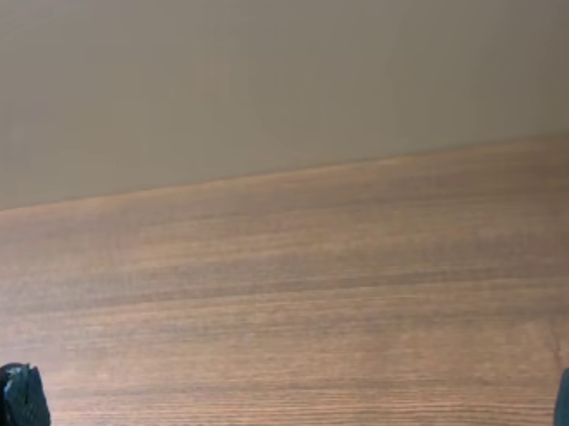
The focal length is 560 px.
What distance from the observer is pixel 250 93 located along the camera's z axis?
1.963ft

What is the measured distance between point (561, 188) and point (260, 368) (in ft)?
1.005

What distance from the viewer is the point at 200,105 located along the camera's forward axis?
2.017 feet

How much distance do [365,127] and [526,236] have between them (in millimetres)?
226

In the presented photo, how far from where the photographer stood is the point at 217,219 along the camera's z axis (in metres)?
0.571

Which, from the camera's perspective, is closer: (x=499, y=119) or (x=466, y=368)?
(x=466, y=368)

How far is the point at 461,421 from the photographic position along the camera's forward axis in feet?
0.983

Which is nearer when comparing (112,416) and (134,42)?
(112,416)

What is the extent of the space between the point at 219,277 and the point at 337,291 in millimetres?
109

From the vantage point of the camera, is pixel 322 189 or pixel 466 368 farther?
pixel 322 189

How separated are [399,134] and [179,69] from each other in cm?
24.7

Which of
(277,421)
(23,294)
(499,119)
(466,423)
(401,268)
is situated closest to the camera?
(466,423)

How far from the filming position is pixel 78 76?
61.7 centimetres

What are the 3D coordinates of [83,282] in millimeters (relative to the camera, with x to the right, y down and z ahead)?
(-184, 63, 519)

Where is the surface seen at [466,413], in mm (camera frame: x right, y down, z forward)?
(99, 108, 303)

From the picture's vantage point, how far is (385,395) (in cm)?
32.6

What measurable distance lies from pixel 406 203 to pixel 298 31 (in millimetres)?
204

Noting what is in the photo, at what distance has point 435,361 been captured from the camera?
341mm

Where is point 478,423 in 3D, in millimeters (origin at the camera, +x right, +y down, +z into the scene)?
(103, 111, 296)

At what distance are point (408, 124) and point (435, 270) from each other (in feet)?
0.726

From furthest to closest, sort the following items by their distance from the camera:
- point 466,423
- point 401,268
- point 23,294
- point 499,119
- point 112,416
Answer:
1. point 499,119
2. point 23,294
3. point 401,268
4. point 112,416
5. point 466,423

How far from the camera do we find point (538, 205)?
18.23 inches

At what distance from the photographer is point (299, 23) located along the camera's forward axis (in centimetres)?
55.1
